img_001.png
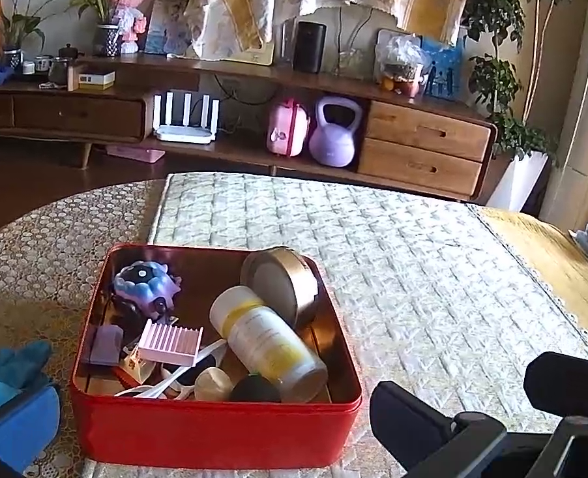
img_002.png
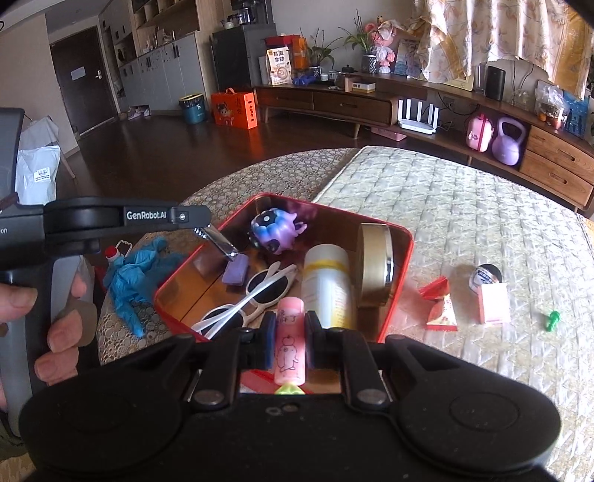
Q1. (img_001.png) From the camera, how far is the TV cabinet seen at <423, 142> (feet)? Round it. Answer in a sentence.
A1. From where the picture was taken, the TV cabinet seen at <423, 142> is about 6 ft away.

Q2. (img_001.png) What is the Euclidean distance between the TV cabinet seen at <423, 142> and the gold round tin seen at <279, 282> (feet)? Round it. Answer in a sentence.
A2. The TV cabinet seen at <423, 142> and the gold round tin seen at <279, 282> sit about 5 ft from each other.

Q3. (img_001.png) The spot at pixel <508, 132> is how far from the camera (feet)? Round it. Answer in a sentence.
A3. The depth at the spot at pixel <508, 132> is 6 ft.

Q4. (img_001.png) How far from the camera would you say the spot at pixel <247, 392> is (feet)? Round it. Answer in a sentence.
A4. The spot at pixel <247, 392> appears at a camera distance of 1 ft.

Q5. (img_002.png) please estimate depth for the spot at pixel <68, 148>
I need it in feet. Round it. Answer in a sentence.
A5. The estimated depth of the spot at pixel <68, 148> from the camera is 9 ft.

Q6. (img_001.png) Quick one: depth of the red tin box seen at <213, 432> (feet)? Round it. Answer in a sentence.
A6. In camera coordinates, the red tin box seen at <213, 432> has a depth of 1 ft.

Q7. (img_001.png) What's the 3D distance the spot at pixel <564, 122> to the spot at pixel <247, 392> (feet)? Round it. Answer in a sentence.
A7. The straight-line distance between the spot at pixel <564, 122> and the spot at pixel <247, 392> is 7 ft.

